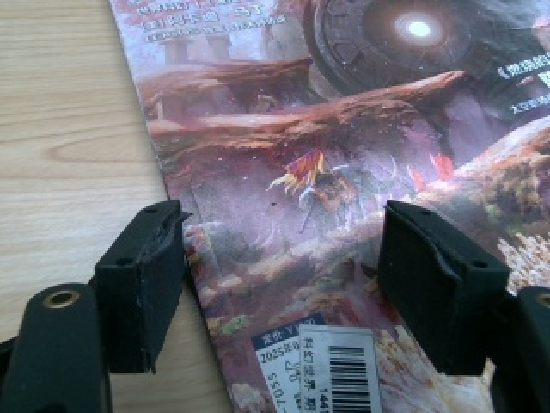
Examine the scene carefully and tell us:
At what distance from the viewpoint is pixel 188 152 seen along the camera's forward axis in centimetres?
11.7

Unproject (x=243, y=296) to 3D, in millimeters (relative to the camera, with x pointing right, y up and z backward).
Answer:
(-8, -23, -96)

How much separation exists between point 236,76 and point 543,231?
0.378 feet

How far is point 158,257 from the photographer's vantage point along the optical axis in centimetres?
7.5

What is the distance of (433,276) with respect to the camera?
3.08 inches

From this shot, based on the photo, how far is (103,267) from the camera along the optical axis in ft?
0.212

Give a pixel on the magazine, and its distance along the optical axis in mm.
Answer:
[365, 155], 129 mm

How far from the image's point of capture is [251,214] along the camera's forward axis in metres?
0.108

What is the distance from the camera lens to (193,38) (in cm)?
15.0

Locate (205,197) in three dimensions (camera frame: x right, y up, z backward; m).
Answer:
(-0.021, 0.003, -0.109)

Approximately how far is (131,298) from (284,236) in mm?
50

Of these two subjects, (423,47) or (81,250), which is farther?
(423,47)

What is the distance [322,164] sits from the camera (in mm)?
123

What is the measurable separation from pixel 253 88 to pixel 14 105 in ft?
0.294

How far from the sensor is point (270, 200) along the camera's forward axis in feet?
0.368

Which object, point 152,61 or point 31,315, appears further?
point 152,61

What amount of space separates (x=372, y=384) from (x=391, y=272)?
0.027m
